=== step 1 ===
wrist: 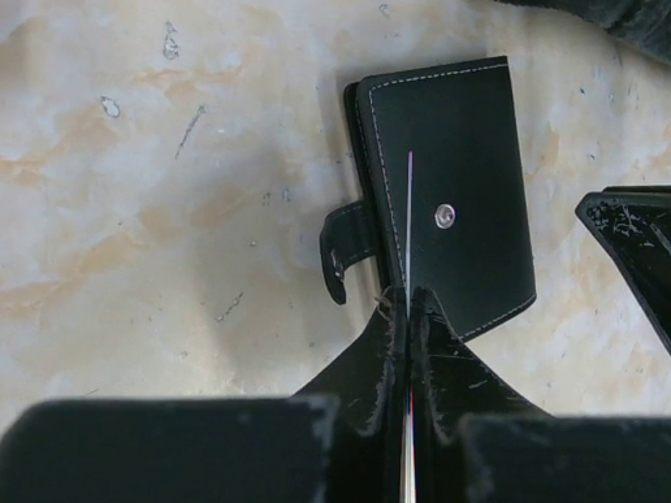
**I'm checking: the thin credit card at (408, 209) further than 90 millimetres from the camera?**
yes

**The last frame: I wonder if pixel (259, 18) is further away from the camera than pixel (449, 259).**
no

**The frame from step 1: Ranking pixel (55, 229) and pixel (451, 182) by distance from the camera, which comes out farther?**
pixel (451, 182)

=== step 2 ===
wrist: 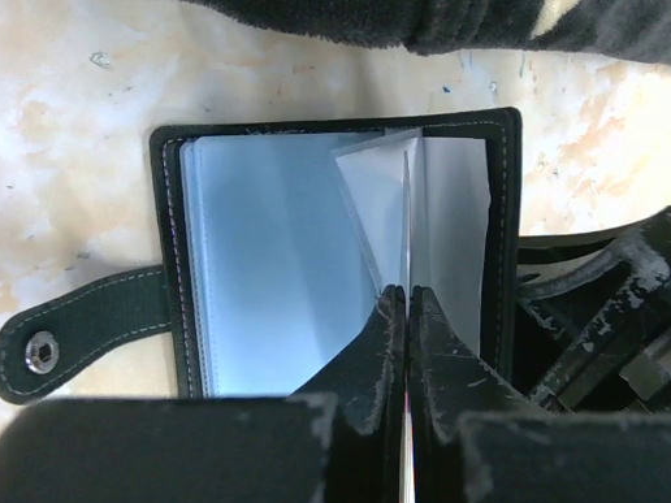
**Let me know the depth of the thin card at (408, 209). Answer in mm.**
155 millimetres

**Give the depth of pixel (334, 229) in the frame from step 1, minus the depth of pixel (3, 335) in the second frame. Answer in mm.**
39 millimetres

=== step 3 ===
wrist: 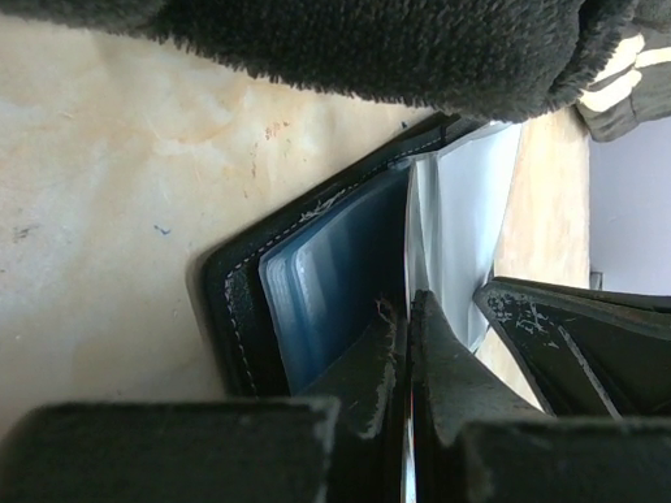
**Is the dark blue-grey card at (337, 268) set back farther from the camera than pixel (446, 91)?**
yes

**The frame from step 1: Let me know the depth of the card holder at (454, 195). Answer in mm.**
204 millimetres

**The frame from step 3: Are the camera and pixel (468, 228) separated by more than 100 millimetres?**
yes

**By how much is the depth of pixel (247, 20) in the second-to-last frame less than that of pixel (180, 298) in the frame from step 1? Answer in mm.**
24 millimetres

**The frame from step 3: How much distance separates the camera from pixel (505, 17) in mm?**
75 millimetres

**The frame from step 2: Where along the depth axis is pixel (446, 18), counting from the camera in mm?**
141 millimetres

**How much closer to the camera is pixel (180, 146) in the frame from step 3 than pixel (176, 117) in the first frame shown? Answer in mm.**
73 millimetres

